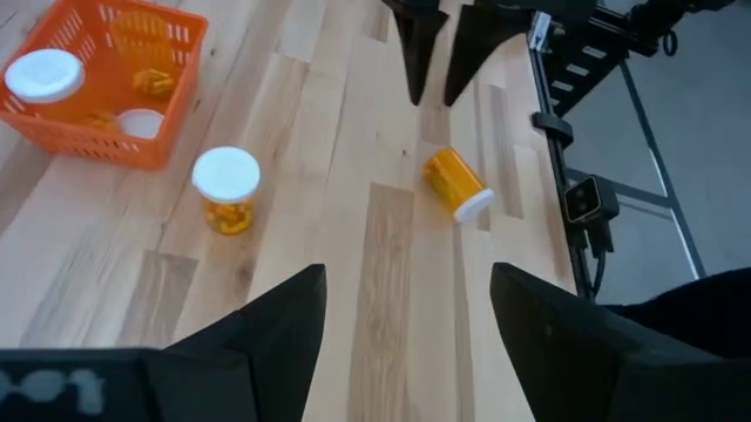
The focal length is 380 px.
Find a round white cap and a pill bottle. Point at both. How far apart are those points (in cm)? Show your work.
Round white cap: pixel (478, 203), depth ≈ 37.6 cm
Pill bottle: pixel (225, 170), depth ≈ 27.0 cm
Difference in the image plane ≈ 20.8 cm
Depth difference = 37.6 - 27.0 = 10.6 cm
Distance = sqrt(difference in the image plane^2 + depth difference^2) = sqrt(20.8^2 + 10.6^2) = 23.3 cm
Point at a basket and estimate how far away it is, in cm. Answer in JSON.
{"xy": [74, 29], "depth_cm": 32.4}
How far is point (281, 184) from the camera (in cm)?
35.3
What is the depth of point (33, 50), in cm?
28.6
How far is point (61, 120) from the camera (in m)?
0.278
